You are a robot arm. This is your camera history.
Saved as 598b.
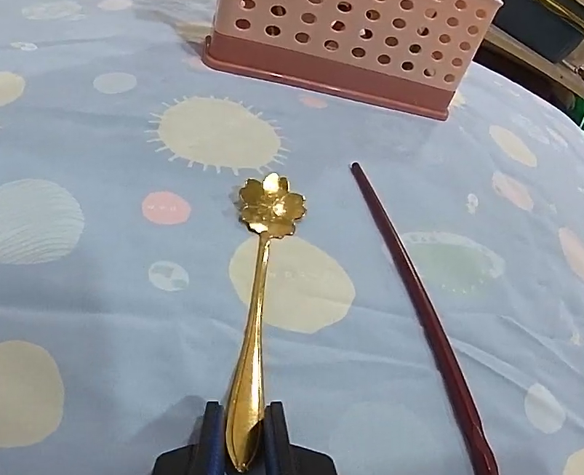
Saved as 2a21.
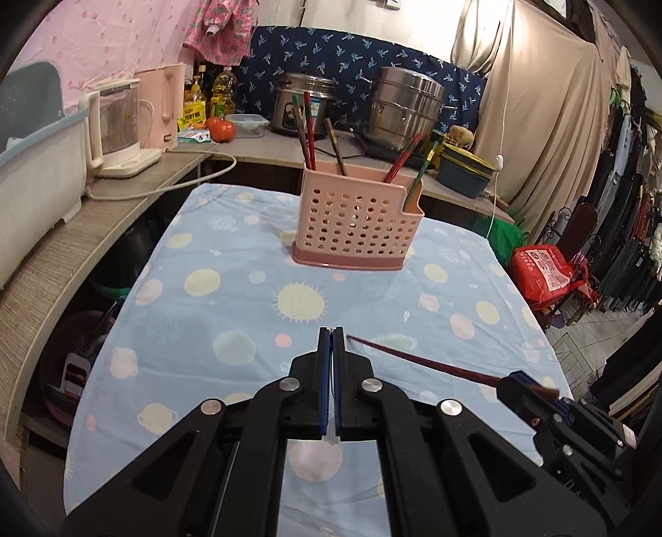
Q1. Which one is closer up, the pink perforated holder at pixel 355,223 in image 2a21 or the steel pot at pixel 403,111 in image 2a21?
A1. It looks like the pink perforated holder is nearer.

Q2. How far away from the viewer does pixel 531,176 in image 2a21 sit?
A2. It's roughly 1012 millimeters from the lens.

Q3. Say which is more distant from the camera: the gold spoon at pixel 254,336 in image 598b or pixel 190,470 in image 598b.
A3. The gold spoon at pixel 254,336 in image 598b is farther.

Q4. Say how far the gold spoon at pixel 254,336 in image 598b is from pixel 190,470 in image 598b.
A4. I'd say 62 millimeters.

